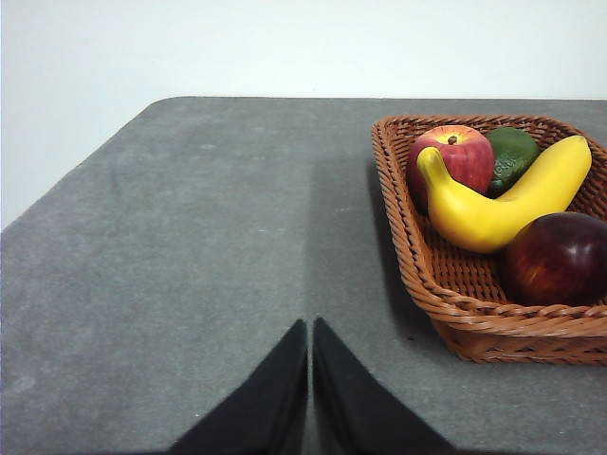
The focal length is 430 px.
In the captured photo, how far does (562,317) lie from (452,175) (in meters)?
0.150

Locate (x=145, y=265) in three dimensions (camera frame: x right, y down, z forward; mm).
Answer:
(-127, 29, 332)

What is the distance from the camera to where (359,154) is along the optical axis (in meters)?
0.511

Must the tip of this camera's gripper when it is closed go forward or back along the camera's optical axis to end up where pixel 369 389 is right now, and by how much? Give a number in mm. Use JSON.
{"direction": "back", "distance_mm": 40}

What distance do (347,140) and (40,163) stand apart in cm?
56.7

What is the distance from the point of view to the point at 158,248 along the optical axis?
0.351 meters

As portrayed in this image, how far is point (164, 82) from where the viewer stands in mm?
685

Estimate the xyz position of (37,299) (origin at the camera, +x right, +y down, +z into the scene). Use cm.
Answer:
(-19.0, 4.9, 30.0)

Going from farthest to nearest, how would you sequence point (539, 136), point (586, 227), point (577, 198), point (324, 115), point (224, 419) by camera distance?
1. point (324, 115)
2. point (539, 136)
3. point (577, 198)
4. point (586, 227)
5. point (224, 419)

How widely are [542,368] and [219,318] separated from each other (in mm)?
201

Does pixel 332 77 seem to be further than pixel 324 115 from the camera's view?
Yes

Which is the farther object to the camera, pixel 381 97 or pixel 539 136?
pixel 381 97

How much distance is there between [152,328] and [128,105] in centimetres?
54.0

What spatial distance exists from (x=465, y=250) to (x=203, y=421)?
294 mm

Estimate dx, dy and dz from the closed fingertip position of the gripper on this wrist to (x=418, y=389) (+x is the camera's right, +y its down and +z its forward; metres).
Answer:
(0.059, 0.060, 0.118)

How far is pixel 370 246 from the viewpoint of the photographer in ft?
1.161

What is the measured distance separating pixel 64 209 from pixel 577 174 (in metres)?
0.445

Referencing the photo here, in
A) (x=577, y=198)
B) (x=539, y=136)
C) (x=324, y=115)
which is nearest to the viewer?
(x=577, y=198)

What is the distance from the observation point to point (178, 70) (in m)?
0.675

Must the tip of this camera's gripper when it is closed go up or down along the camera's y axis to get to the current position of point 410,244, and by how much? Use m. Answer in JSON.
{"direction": "up", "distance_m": 0.020}

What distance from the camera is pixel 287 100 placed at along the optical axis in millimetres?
696

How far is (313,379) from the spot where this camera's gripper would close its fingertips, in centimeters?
13.2

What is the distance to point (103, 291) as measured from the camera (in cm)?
30.7

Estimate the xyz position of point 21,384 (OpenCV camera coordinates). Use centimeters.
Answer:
(-16.3, 8.8, 24.3)

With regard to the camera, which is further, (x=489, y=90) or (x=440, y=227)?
(x=489, y=90)

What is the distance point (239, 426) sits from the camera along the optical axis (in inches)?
2.87

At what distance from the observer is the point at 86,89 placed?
69.3 cm
